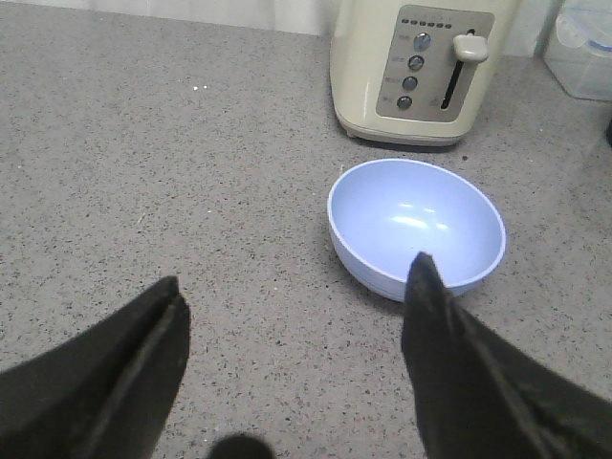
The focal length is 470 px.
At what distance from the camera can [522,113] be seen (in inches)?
23.15

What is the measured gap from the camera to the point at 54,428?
0.211 ft

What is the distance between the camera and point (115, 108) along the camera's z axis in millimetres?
512

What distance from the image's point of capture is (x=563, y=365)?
1.107ft

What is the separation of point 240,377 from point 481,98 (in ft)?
1.151

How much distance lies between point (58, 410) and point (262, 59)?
604mm

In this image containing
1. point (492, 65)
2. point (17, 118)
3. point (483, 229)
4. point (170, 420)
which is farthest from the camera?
point (17, 118)

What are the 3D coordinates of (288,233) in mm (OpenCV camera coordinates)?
(-16, 22, 403)

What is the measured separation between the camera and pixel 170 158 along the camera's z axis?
0.460 meters

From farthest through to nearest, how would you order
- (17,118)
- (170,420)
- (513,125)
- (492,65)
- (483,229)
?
(513,125) > (17,118) > (492,65) > (483,229) > (170,420)

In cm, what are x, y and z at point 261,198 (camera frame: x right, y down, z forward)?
(-4.2, -0.9, 43.2)

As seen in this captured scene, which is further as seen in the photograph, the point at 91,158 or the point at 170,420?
the point at 91,158

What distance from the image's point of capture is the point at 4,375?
7.0cm

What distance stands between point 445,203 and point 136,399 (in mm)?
350

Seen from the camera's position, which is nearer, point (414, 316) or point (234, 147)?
point (414, 316)

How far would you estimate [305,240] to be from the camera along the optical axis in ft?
1.311

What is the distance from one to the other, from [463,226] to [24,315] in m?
0.334

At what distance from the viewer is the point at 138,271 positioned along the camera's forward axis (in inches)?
14.19

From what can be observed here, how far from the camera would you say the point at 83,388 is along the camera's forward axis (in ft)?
0.230

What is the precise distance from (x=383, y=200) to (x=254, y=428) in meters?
0.211

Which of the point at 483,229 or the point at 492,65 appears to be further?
the point at 492,65

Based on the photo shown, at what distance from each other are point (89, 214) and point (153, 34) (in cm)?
34.6

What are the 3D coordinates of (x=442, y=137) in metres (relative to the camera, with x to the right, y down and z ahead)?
(0.140, -0.073, 0.486)
